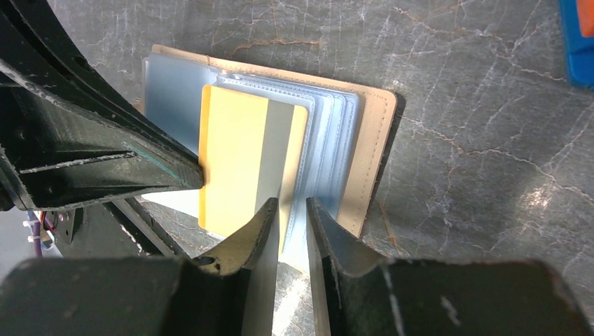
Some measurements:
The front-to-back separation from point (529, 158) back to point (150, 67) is 7.3 centimeters.
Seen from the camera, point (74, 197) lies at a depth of 15.5 centimeters.
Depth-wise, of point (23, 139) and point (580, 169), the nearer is point (580, 169).
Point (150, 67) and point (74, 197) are 8.5 centimeters apart.
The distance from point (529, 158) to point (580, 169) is 1.4 centimeters.
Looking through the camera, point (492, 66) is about 11.3 centimeters away.
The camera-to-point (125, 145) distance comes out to 14.8 centimeters.
